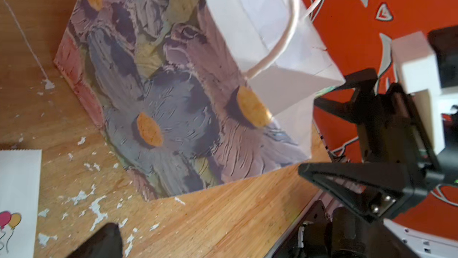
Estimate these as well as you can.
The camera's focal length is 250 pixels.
Fingertips to the party bag seen at x=173, y=25, what's the distance? No need to be exact. -> 5 inches.
